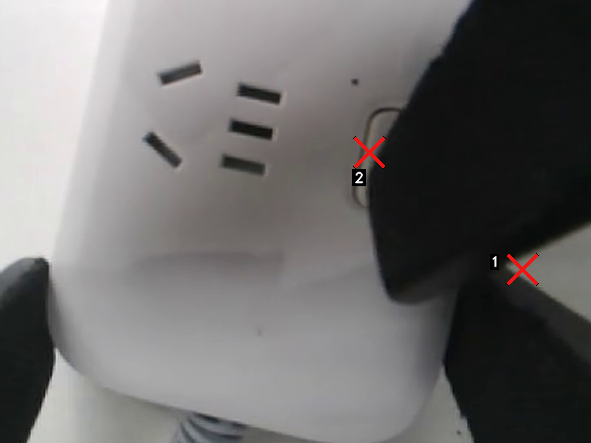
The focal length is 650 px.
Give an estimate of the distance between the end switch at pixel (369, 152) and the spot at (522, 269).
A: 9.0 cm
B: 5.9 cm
B
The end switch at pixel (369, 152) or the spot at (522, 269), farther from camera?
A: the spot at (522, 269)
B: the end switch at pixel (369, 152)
A
